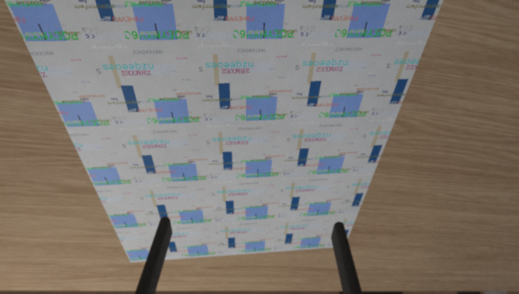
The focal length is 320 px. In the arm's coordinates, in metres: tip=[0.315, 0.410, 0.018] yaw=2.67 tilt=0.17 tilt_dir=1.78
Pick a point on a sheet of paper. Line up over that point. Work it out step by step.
Sheet of paper: pixel (227, 111)
Spot straight below the gripper: (240, 101)
Offset right in the picture ≈ -0.008 m
Offset up in the picture ≈ -0.007 m
Picture right, in the arm's axes = (cos(yaw), sin(yaw)) = (cos(2.67), sin(2.67)) = (-0.891, 0.454)
Picture up, in the arm's axes = (-sin(yaw), cos(yaw)) = (-0.454, -0.891)
Move = offset right × picture right + offset up × picture up = -0.008 × (-0.891, 0.454) + (-0.007) × (-0.454, -0.891) = (0.010, 0.003) m
Target = tip + move = (0.315, 0.410) + (0.010, 0.003) = (0.325, 0.413) m
Distance to move = √(0.010² + 0.003²) = 0.010 m
Lined up already (within 0.02 m)? 0.010 < 0.02, so yes
